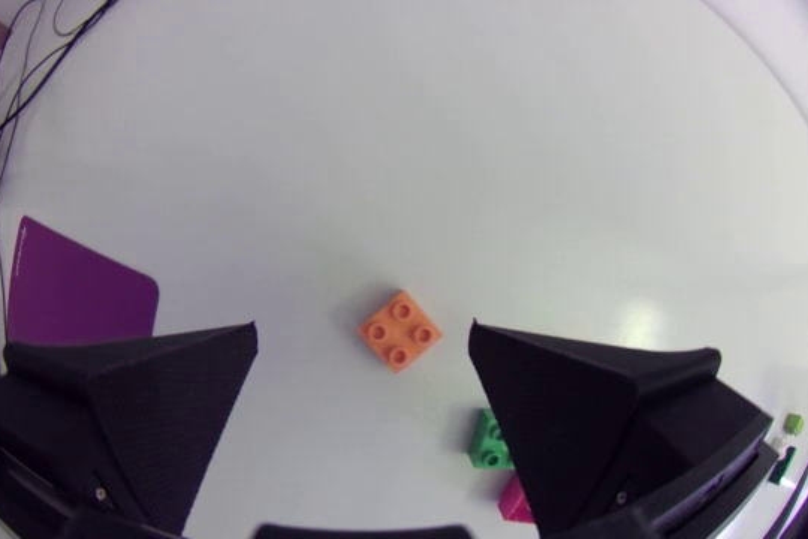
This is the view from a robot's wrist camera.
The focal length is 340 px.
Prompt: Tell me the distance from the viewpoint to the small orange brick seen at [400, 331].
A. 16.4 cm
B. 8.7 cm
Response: A

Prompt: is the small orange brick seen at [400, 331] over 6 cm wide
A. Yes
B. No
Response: B

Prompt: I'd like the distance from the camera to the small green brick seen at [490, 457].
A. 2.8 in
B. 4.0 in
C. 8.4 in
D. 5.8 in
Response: D

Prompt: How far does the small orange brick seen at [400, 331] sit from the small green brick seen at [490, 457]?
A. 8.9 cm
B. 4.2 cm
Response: A

